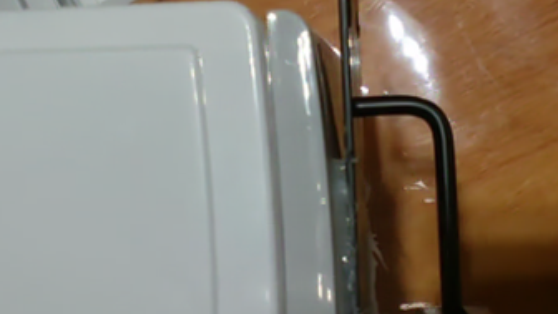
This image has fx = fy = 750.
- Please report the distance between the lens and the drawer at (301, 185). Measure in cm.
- Roughly 18.8 centimetres.
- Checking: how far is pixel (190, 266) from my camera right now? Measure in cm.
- Looks like 18.3 centimetres.
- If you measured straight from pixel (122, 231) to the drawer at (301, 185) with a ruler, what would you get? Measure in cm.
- Close to 4.5 centimetres.
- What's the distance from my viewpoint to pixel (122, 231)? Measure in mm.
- I'd estimate 186 millimetres.
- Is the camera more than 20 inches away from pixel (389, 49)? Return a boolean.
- False
